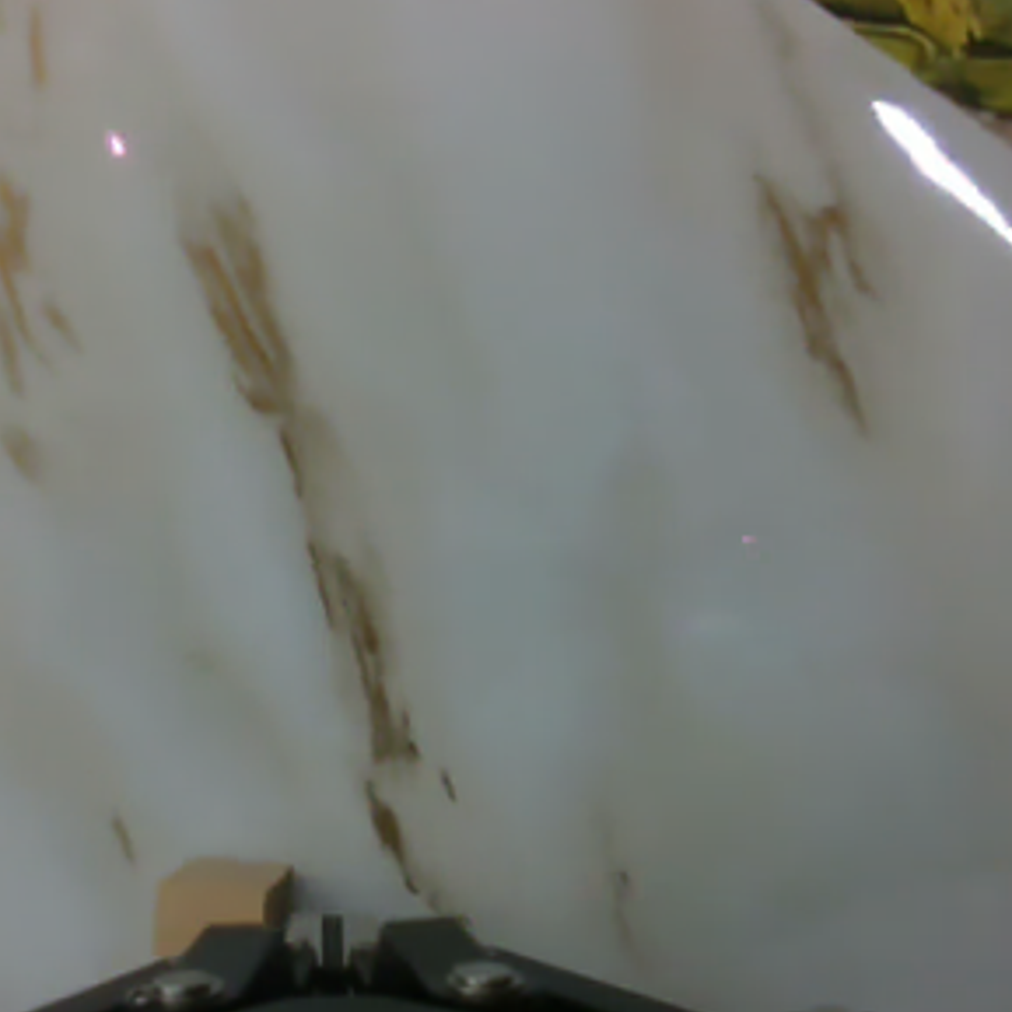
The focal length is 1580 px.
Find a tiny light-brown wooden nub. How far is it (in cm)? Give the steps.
Position in the image: (222, 891)
Opposite edges: (157, 915), (292, 878)
Span in pixels = sqrt((292 - 157)^2 + (915 - 878)^2) = 140 px
True span ≈ 2.3 cm
Distance = focal length * true span / span in pixels = 1580 * 2.3 / 140 = 26.0 cm
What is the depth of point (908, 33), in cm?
26.6
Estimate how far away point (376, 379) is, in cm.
27.7
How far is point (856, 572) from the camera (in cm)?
26.2
